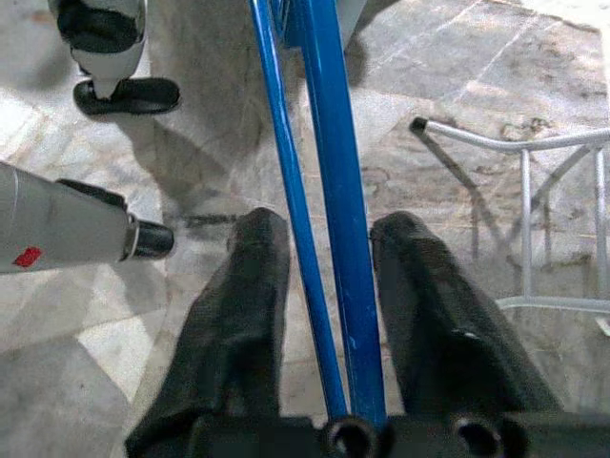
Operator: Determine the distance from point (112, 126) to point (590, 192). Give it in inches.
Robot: About 45.2 in.
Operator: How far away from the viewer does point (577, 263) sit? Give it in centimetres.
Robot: It's roughly 97.5 cm from the lens.
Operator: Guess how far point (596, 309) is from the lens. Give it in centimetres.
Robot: 68.5 cm.
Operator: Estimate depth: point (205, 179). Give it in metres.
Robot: Somewhere near 0.757 m.
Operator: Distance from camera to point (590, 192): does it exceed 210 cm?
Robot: No
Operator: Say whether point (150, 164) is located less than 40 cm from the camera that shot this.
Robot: No
